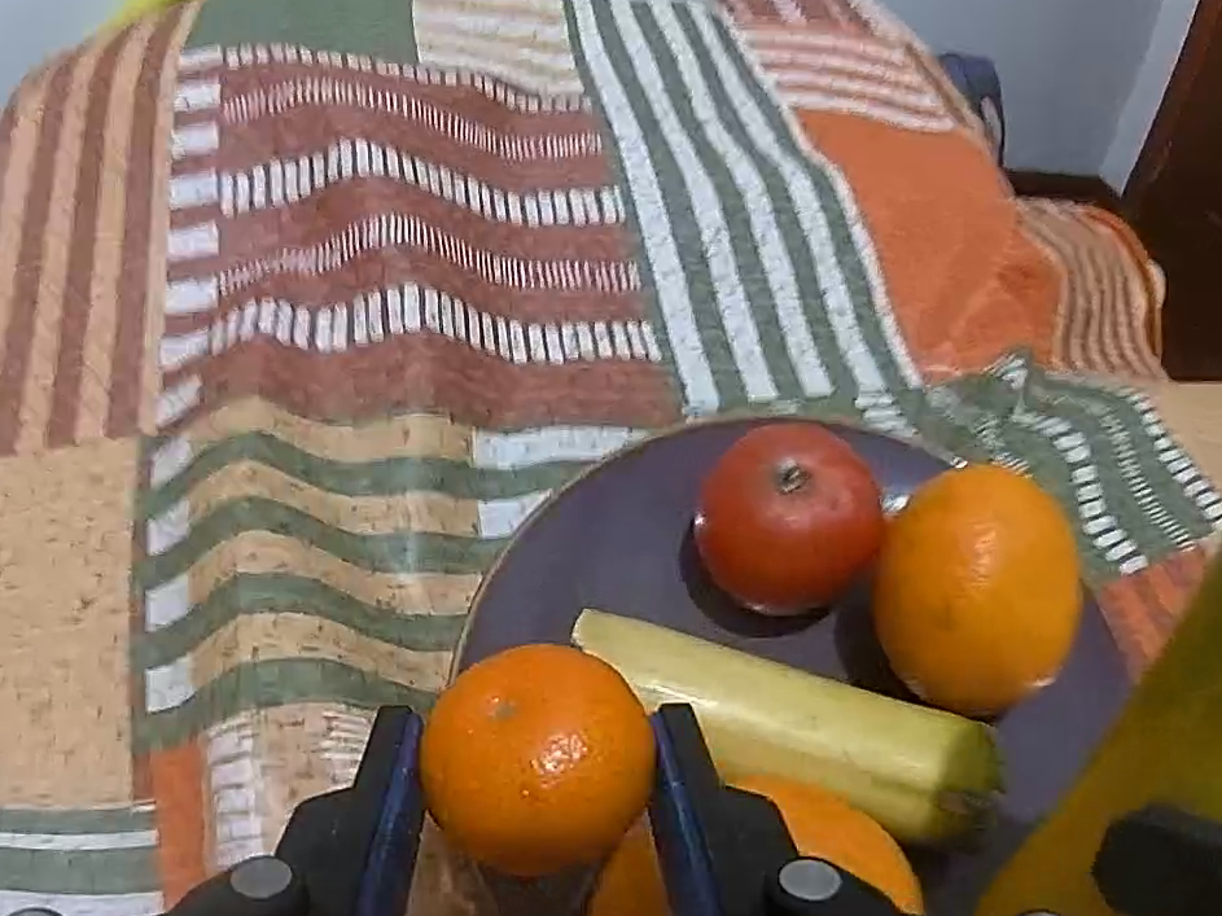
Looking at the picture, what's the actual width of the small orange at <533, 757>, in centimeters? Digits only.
3.2
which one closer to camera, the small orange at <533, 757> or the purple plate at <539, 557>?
small orange
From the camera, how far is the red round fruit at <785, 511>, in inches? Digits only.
7.4
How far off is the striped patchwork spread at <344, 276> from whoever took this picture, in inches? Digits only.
10.2
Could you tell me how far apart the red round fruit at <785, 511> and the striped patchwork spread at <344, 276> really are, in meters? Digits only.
0.168
